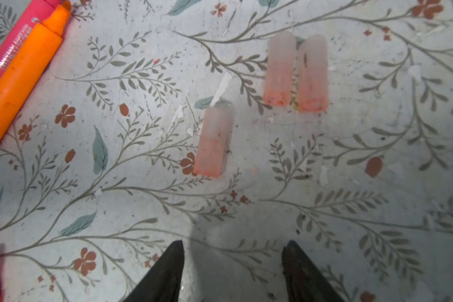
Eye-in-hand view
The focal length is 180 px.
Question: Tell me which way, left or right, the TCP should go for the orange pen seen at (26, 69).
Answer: left

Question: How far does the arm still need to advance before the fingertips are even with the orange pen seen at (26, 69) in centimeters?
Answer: 8.3

